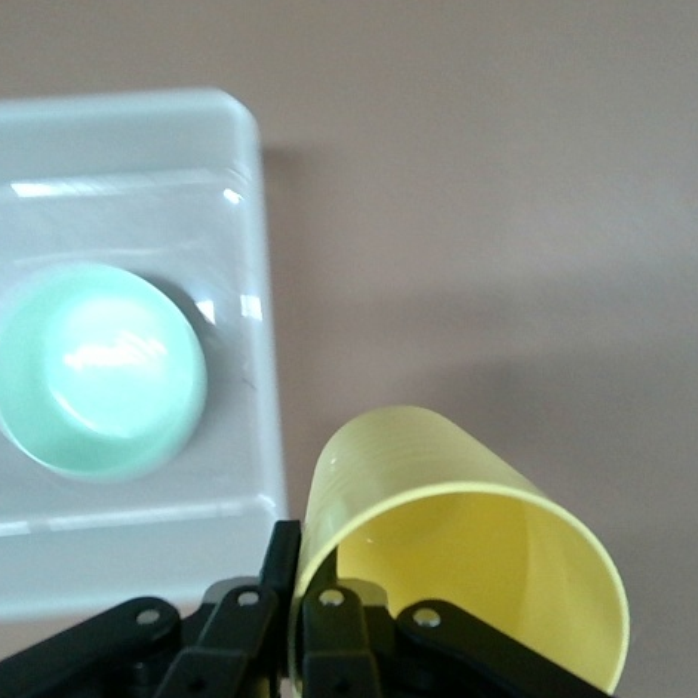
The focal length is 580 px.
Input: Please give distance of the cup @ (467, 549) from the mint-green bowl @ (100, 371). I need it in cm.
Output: 26.0 centimetres
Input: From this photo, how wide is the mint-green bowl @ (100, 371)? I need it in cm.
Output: 13.0 centimetres
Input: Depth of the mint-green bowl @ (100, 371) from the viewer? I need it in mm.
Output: 360 millimetres
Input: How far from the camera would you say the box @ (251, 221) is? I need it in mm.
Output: 352 millimetres
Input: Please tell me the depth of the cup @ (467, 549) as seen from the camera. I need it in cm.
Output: 19.8 centimetres
